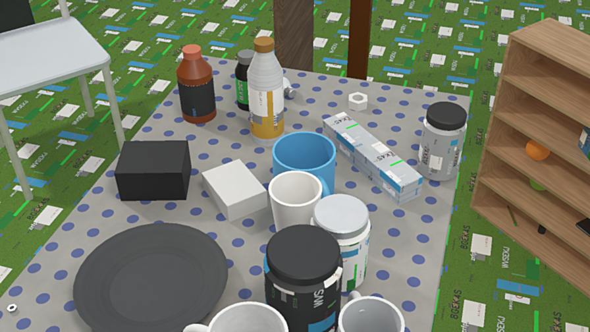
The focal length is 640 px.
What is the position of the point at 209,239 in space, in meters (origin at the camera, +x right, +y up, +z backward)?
(-0.115, -0.099, -0.860)

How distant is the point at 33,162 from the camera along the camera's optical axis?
2519 mm

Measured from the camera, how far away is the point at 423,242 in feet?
2.896

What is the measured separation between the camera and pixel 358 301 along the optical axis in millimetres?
666

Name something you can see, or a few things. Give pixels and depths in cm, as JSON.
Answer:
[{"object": "box", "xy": [234, 190], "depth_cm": 92.0}, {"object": "bottle", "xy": [265, 94], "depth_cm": 98.6}, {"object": "cup", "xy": [294, 193], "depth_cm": 86.6}]

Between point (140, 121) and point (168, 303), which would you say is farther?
point (140, 121)

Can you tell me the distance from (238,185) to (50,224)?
1.544m

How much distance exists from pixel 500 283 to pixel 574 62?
72.7 cm

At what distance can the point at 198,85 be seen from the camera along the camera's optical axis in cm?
105.3

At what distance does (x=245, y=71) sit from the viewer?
1.082m

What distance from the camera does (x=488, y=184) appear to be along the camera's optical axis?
7.147 feet

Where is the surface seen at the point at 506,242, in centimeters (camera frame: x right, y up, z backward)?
(71.8, -26.0, -217.0)

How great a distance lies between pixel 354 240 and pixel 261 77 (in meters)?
0.330

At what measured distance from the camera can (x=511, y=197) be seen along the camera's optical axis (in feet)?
6.977

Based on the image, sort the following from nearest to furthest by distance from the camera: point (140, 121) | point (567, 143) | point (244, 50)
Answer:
point (244, 50) < point (567, 143) < point (140, 121)

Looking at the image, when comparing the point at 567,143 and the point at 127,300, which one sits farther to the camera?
the point at 567,143

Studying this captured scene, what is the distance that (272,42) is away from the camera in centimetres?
95.4

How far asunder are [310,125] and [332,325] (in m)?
0.434
